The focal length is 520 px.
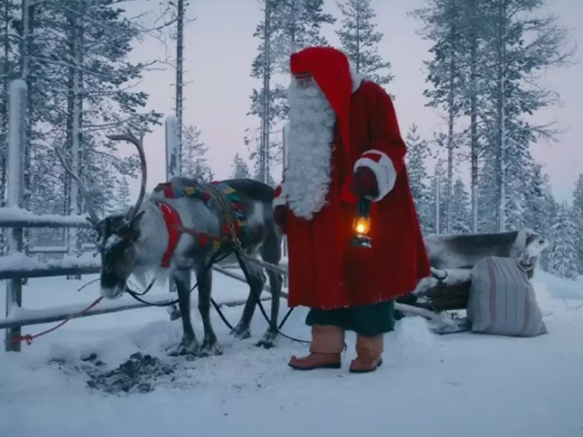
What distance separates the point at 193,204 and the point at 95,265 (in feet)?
3.38

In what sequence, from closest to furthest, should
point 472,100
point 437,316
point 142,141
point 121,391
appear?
point 121,391 < point 142,141 < point 437,316 < point 472,100

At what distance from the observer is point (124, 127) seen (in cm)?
1562

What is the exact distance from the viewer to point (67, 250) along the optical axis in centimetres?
1422

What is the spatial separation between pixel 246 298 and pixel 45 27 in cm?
1172

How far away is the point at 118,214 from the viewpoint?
361cm

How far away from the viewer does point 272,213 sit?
4820 mm

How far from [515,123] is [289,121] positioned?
17.5 meters

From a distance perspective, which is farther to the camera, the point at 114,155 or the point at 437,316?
the point at 114,155

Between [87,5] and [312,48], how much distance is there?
521 inches

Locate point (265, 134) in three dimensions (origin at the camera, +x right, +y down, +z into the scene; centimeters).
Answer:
(-97, -318, 1954)

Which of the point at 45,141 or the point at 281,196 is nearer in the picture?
the point at 281,196

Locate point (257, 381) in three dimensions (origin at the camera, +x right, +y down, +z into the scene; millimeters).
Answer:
(-208, 995, 3154)

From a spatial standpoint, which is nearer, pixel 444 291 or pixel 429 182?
pixel 444 291

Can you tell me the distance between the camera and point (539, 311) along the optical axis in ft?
15.0

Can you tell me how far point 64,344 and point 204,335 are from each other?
103cm

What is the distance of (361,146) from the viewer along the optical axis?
11.1 feet

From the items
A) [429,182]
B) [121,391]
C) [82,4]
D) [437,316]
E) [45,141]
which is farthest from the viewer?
[429,182]

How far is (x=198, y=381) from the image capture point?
320 centimetres

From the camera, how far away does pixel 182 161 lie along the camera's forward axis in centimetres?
3295

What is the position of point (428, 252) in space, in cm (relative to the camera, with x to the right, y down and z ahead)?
(156, 39, 587)

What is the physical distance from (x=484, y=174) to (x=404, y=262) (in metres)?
20.6

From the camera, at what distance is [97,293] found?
11.5 meters
